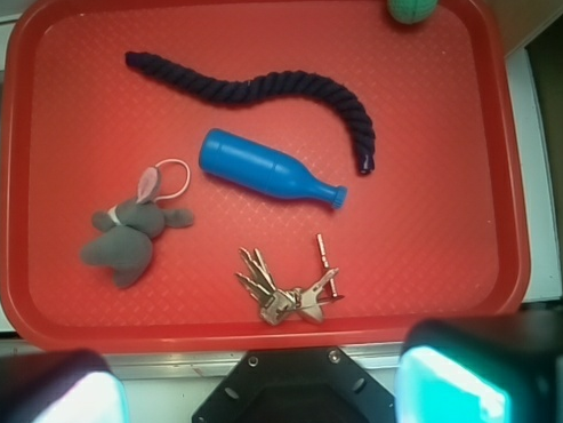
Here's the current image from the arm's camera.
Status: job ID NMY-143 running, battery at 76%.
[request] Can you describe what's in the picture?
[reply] A red tray holds a dark twisted rope, a blue toy bottle, a grey plush rabbit, a bunch of keys and part of a green ball, with the gripper's parts along the bottom edge.
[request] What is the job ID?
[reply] NMY-143
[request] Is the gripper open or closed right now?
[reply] It's open.
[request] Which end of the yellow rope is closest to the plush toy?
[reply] The rope isn't yellow; it's a dark navy or purple color.
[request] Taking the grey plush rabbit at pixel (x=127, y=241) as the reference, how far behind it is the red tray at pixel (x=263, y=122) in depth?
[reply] 4.3 cm
